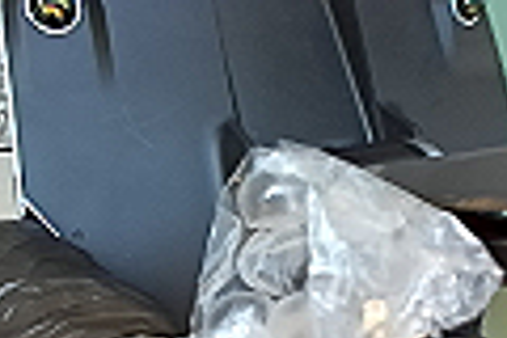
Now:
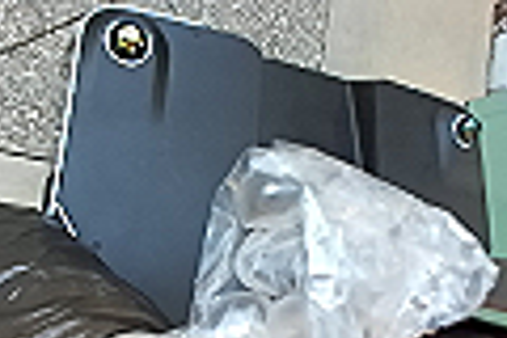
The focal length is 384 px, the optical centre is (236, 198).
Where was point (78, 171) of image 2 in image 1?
[39, 162]
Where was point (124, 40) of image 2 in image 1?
[46, 3]
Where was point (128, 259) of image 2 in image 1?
[115, 238]
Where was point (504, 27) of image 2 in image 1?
out of view
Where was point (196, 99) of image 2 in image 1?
[146, 49]
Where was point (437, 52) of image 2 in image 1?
out of view
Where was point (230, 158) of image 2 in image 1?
[198, 106]
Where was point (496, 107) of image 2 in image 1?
out of view
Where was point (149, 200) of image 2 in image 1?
[122, 173]
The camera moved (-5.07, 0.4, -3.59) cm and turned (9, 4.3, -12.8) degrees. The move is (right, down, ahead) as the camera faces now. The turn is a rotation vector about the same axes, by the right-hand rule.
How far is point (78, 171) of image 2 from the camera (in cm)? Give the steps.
Match in image 1: (39, 162)
Lens distortion: small
Without the rotation = (39, 162) rotated by (-9, -4.3, 12.8) degrees = (11, 174)
Disparity in x = 11 - 78 = -67 px
Pixels from centre = 11 - 236 = -225 px
Depth = (focal length * move right - pixels from centre * move ahead) / disparity = (384 * (-5.07) - (-225) * (-3.59)) / (-67) = (-1946.88 - 807.75) / (-67) = -2754.63 / (-67) = 41.1 cm
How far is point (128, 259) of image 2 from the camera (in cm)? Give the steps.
Match in image 1: (115, 238)
Lens distortion: small
Without the rotation = (115, 238) rotated by (-9, -4.3, 12.8) degrees = (66, 269)
Disparity in x = 66 - 128 = -62 px
Pixels from centre = 66 - 236 = -170 px
Depth = (focal length * move right - pixels from centre * move ahead) / disparity = (384 * (-5.07) - (-170) * (-3.59)) / (-62) = (-1946.88 - 610.3) / (-62) = -2557.18 / (-62) = 41.2 cm
